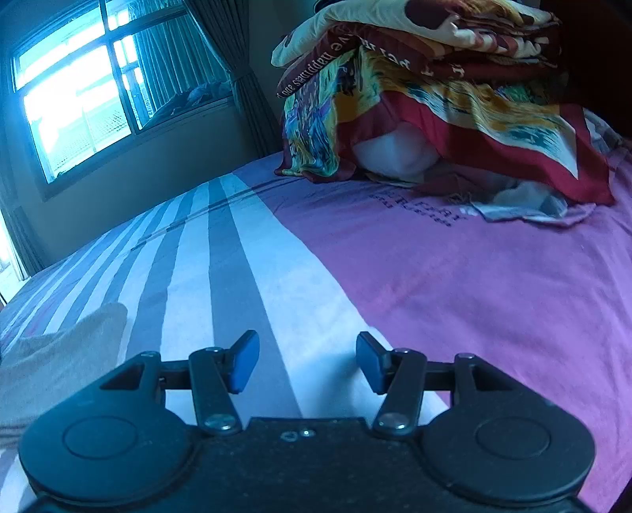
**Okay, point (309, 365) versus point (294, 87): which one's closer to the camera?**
point (309, 365)

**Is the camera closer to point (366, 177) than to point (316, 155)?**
yes

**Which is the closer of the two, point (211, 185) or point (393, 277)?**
point (393, 277)

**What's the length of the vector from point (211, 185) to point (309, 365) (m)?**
about 0.954 meters

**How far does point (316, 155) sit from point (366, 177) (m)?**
about 0.173 meters

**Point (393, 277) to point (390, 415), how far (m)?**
about 0.179 meters

